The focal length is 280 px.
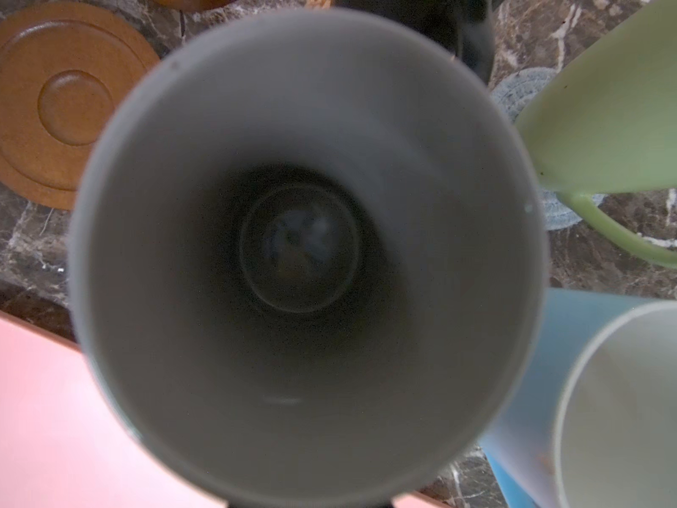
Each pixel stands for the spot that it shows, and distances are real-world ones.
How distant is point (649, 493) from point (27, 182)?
31.5cm

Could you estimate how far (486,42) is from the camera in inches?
4.52

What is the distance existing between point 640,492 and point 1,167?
0.327 m

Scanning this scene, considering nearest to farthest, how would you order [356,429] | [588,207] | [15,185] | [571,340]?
1. [356,429]
2. [571,340]
3. [15,185]
4. [588,207]

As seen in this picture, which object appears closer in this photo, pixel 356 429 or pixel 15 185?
pixel 356 429

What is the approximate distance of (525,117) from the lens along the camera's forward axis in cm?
19.3

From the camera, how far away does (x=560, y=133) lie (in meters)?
0.165

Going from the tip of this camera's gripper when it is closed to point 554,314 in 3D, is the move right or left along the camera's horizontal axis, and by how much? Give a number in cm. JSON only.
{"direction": "right", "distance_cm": 8.8}

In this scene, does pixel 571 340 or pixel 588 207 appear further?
pixel 588 207

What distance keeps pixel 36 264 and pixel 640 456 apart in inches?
12.27

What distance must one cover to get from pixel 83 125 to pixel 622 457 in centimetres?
30.7

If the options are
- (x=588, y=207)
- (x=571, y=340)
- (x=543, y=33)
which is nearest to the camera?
(x=571, y=340)

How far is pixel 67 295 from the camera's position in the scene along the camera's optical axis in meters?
0.155

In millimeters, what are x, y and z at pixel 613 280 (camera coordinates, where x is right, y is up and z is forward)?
(205, -18, 235)

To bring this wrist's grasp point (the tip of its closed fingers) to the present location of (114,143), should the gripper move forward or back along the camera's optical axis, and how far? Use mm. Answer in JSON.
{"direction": "back", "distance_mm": 53}

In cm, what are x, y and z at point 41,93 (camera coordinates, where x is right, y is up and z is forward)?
(-16.8, 8.5, 14.5)

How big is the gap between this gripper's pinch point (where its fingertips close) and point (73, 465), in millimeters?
173

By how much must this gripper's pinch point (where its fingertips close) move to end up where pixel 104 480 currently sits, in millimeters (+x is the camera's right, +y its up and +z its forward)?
(-131, -77, 64)

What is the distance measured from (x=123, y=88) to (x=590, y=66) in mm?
246

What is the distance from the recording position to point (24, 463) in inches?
5.86

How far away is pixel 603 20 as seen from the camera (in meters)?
0.231

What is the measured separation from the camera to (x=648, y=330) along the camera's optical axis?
4.83 inches

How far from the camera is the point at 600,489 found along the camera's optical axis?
4.93 inches

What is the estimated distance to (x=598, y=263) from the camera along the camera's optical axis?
23.2 centimetres

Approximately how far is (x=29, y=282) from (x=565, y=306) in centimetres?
26.8

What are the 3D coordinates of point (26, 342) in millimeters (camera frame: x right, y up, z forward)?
(-181, -48, 148)

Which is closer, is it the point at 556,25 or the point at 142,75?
the point at 142,75
